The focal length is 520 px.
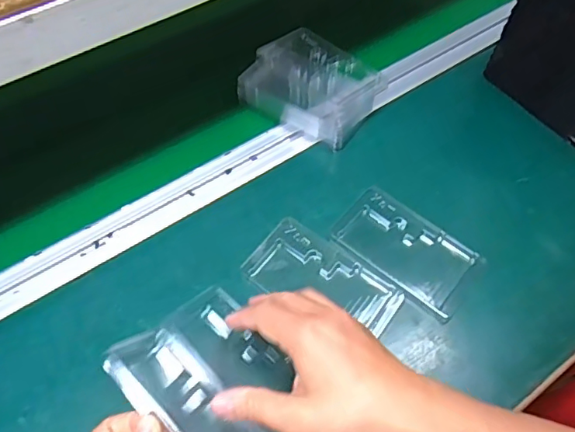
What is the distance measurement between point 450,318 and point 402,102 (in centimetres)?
24.9

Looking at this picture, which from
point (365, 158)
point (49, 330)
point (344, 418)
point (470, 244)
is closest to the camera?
point (344, 418)

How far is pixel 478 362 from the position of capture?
1.362 feet

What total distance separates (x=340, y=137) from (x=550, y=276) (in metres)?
0.229

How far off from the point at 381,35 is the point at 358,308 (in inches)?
28.78

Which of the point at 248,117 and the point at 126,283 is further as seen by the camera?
the point at 248,117

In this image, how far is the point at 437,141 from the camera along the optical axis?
54.2 cm

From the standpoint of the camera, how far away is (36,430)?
373mm

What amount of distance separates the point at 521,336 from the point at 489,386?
0.178 ft

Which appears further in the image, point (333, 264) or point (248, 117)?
point (248, 117)

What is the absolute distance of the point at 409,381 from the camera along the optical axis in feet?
1.045

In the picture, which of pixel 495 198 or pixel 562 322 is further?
pixel 495 198

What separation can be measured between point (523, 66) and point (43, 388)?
1.727ft

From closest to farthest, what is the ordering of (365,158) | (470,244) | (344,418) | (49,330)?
(344,418) < (49,330) < (470,244) < (365,158)

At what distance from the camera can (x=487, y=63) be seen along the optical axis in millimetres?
576

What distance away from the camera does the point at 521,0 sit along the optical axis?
49.9 cm

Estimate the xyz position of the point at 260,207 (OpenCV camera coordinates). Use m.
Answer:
(-0.026, -0.008, 0.485)

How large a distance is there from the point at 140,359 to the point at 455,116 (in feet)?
1.324

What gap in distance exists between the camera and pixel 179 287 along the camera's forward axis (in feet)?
1.426

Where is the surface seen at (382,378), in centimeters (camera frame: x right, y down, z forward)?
(5.8, 9.8, 31.1)

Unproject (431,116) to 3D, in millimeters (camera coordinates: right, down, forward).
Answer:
(157, -108, 561)

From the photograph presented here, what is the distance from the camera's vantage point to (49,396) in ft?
1.259

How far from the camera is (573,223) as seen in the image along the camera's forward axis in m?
0.491
